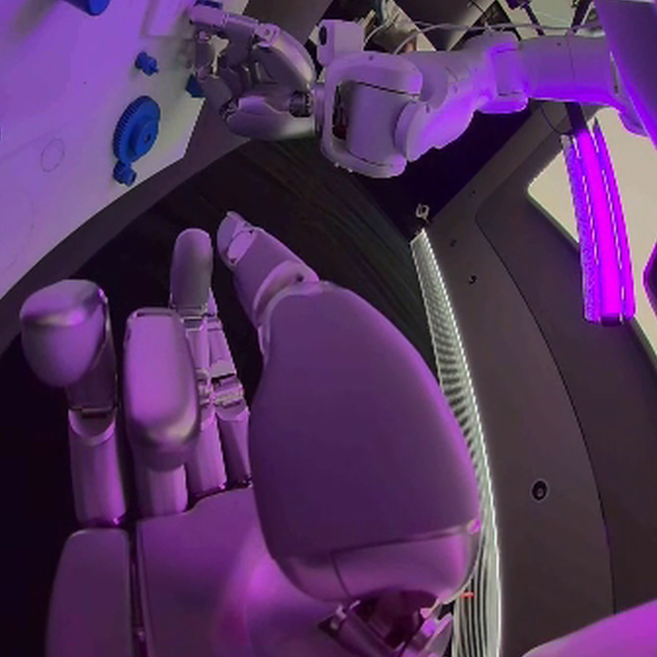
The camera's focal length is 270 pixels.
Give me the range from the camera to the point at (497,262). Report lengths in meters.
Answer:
about 1.904m
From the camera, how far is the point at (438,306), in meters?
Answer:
about 2.243m
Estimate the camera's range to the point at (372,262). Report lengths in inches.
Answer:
about 74.0in
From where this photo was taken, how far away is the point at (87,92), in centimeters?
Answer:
about 10.8cm
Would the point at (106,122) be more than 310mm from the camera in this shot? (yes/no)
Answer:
no
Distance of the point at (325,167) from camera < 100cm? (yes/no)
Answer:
no
